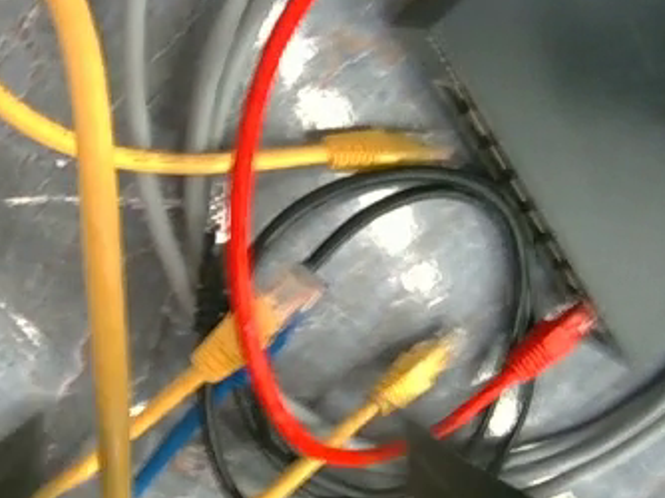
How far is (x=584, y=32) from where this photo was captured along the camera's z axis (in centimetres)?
25.1

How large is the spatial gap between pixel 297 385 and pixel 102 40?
0.134m

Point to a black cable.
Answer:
[375,204]

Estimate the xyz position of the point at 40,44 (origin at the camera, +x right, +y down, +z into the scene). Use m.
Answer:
(-0.082, -0.058, 0.216)

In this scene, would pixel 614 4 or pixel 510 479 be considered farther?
pixel 510 479

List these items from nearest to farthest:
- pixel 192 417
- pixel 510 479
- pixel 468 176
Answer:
pixel 192 417
pixel 468 176
pixel 510 479

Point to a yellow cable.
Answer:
(100,234)

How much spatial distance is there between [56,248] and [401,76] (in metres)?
0.123

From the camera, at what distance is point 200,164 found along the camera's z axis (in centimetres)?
22.5

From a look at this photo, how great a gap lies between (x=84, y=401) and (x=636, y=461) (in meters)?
0.246

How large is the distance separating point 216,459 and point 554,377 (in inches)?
5.95

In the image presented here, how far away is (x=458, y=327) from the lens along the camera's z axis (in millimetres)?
299

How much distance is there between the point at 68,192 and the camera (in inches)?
9.07

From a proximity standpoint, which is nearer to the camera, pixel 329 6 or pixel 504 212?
pixel 329 6

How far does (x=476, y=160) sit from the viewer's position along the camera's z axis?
0.277 metres

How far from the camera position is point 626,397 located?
0.343 meters

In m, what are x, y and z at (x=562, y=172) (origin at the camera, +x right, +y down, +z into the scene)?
(0.072, -0.024, 0.263)

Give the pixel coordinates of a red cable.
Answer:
[243, 164]

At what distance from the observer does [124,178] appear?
0.772ft

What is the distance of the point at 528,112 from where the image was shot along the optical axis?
0.251 metres
